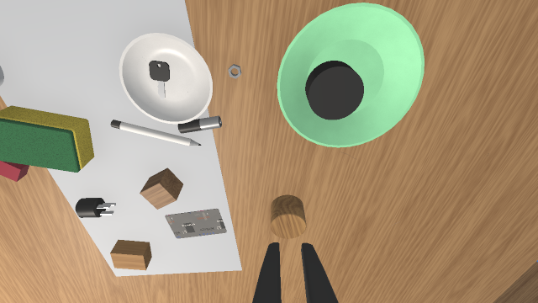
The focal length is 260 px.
For alignment with the plate at pixel (371, 55), the direction of travel is right.
The along-axis distance from the fingertips to the pen at pixel (153, 133) works out to 21 cm.
Distance from the claw tips to the bowl at pixel (180, 86) is estimated at 24 cm.
Moving straight along its axis, the tool tip reaches the level of the key at pixel (160, 75) after 21 cm.
